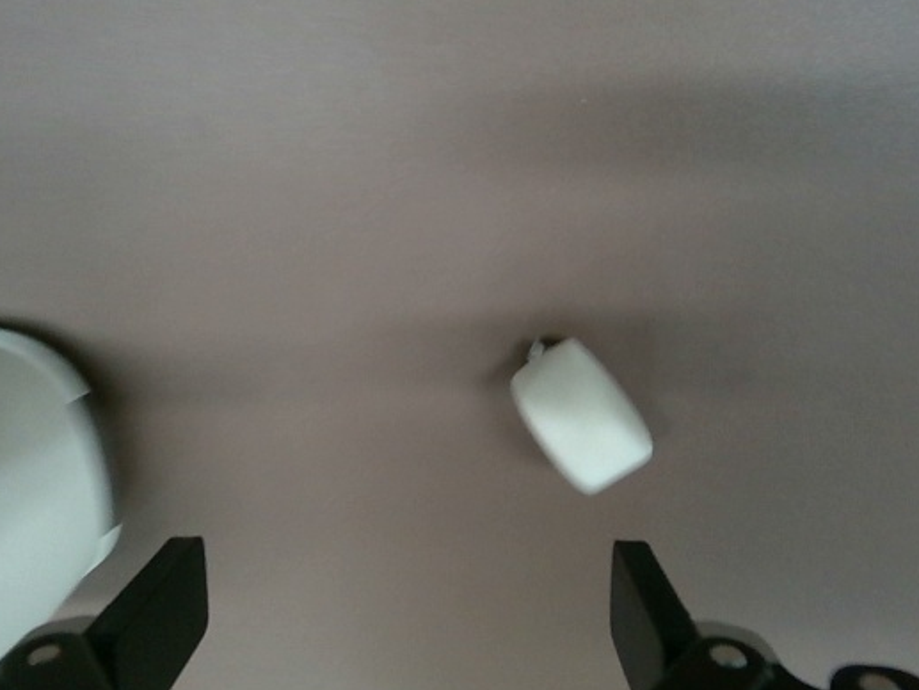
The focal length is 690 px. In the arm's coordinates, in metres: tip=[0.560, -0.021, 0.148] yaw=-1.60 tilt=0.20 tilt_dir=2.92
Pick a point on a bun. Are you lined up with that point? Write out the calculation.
Bun: pixel (582, 413)
Spot straight below the gripper: (441, 363)
Gap right in the image ≈ 0.059 m
Gap up in the image ≈ -0.009 m
Image right, in the arm's axes = (cos(yaw), sin(yaw)) = (cos(-1.60), sin(-1.60)) = (-0.029, -1.000)
Image up, in the arm's axes = (-sin(yaw), cos(yaw)) = (1.000, -0.029)
Move = gap right × image right + gap up × image up = 0.059 × (-0.029, -1.000) + (-0.009) × (1.000, -0.029) = (-0.011, -0.059) m
New position = tip + move = (0.560, -0.021) + (-0.011, -0.059) = (0.549, -0.080) m
Distance to move = √((-0.011)² + (-0.059)²) = 0.060 m
Lined up (within 0.02 m)? 0.060 ≥ 0.02, so no
